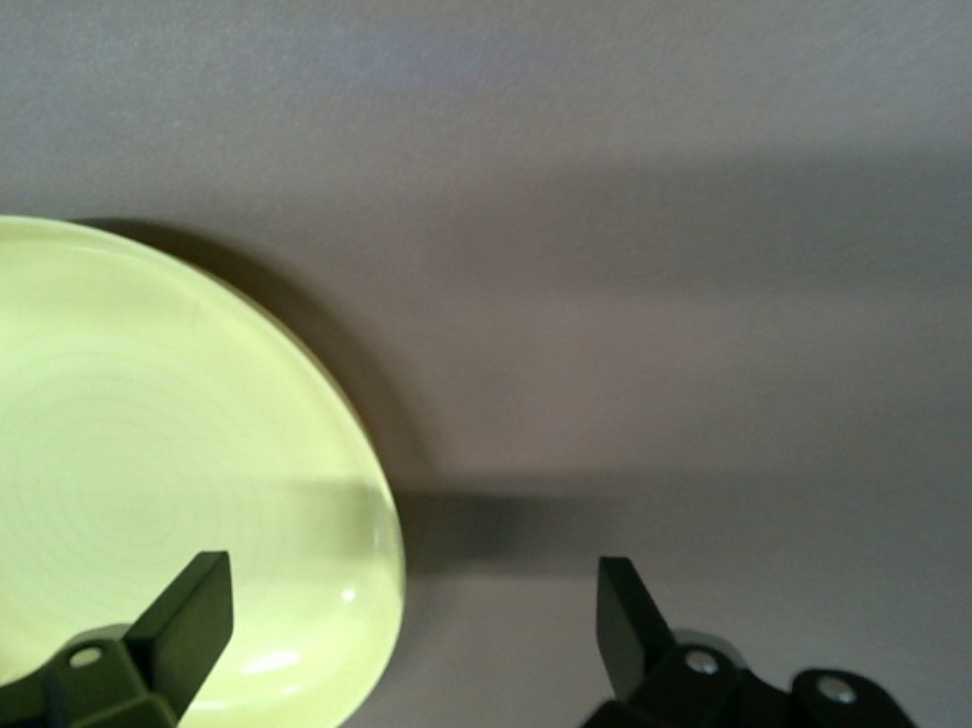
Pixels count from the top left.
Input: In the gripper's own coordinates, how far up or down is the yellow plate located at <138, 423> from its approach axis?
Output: Up by 3.5 centimetres.
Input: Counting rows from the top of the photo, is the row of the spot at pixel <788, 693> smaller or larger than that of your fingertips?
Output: Larger.
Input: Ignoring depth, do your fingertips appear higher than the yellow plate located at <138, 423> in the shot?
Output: No.
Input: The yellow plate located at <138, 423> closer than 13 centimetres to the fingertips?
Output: Yes.
